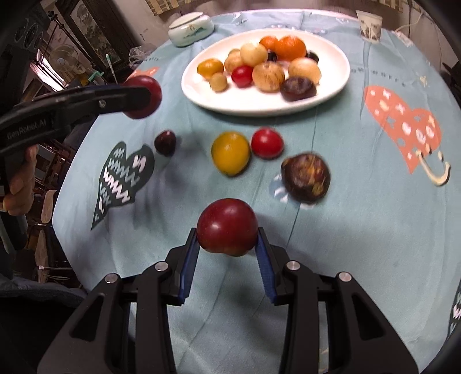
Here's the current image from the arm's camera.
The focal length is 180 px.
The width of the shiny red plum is four centimetres.
